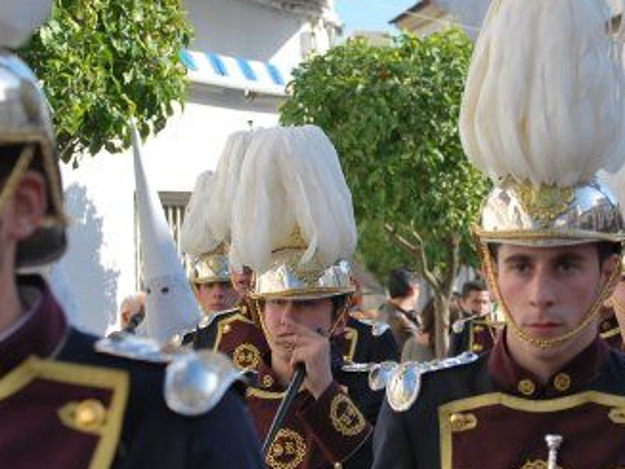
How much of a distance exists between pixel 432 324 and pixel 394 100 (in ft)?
19.3

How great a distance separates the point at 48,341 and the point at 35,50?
30.8 feet

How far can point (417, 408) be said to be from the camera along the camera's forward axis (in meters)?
5.28

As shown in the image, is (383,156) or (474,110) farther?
(383,156)

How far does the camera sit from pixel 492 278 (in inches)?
215

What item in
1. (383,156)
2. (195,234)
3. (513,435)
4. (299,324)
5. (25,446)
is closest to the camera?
(25,446)

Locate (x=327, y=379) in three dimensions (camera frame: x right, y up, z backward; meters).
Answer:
(0.05, -0.47, -6.77)

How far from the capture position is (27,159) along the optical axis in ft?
10.5

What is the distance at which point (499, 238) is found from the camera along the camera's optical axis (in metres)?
5.38

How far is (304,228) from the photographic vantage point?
27.4ft

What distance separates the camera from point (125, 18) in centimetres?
1373

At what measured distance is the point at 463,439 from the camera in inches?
205

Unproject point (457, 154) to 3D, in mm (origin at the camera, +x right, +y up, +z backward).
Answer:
(1601, 885, -22814)

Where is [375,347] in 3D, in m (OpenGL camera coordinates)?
(0.32, -0.57, -10.53)

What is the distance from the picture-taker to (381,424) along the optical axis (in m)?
5.39

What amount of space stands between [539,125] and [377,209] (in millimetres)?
16834

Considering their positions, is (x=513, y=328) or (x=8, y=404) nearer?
(x=8, y=404)

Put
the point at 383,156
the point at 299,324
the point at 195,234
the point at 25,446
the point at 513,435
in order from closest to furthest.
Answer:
the point at 25,446 < the point at 513,435 < the point at 299,324 < the point at 195,234 < the point at 383,156

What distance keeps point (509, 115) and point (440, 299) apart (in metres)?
16.9

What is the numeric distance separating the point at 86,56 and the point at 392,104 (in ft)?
31.6

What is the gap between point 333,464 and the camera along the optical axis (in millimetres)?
6666

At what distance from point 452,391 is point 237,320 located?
459 cm

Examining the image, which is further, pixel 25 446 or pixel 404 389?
pixel 404 389
